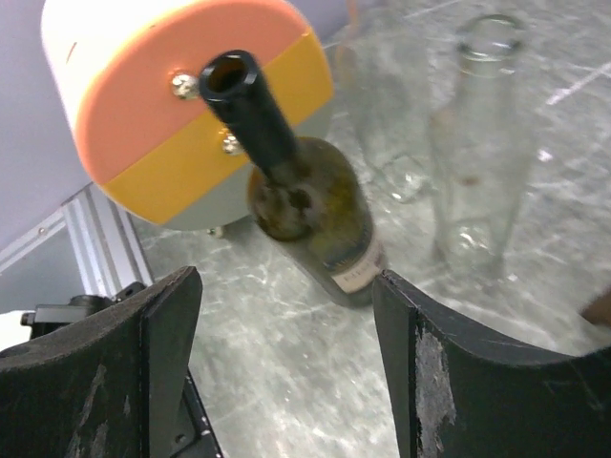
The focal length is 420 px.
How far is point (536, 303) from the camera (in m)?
0.368
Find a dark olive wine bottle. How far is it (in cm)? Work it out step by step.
Position in the image: (307, 204)
Endpoints: (253, 216), (330, 145)
Size in pixels = √((330 − 253)² + (216 − 145)²) = 105 px
True size ≈ 6.5 cm
Distance from the camera = focal length × true size / size in pixels = 420 × 6.5 / 105 = 26.0 cm
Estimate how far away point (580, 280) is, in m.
0.365
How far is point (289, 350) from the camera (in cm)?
42.0
